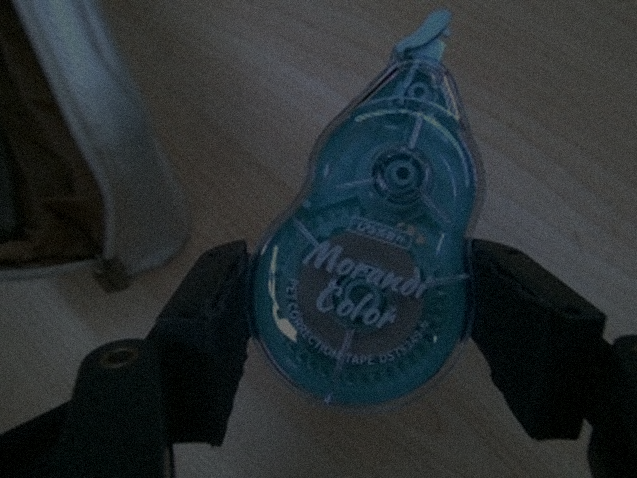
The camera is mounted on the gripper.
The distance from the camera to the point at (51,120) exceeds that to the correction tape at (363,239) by 11 cm.
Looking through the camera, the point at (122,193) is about 13 cm away.
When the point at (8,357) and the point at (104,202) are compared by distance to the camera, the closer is the point at (104,202).
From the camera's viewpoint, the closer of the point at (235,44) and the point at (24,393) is the point at (24,393).
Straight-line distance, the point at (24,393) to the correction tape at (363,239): 17 cm.
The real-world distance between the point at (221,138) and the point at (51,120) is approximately 8 cm.
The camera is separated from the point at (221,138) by 21 cm.
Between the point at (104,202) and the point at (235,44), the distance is 13 cm.
